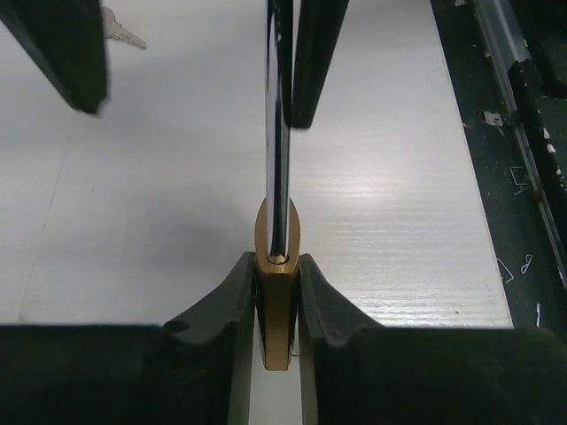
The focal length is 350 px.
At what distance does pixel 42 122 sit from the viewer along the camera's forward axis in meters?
0.215

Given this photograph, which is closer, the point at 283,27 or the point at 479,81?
the point at 283,27

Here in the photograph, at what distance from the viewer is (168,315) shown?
167mm

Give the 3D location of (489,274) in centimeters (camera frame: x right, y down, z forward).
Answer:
(10.2, 2.8, 17.1)

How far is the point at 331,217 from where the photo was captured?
0.184m

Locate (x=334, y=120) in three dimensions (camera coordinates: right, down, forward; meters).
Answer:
(0.030, -0.059, 0.209)

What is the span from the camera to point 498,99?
0.233m

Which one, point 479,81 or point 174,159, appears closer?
point 174,159

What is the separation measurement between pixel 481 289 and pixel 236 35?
22.0 cm

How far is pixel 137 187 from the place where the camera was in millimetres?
195

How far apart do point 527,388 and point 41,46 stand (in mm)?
99

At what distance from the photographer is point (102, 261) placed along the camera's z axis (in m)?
0.178

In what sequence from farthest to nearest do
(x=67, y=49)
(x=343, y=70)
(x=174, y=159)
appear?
(x=343, y=70)
(x=174, y=159)
(x=67, y=49)

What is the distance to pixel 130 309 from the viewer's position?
0.168 m

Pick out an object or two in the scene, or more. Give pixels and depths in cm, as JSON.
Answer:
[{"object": "padlock", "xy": [277, 305], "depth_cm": 11.0}]

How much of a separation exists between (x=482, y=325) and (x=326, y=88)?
16.0 centimetres

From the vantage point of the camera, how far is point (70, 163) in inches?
7.97

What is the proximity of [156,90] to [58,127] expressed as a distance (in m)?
0.065
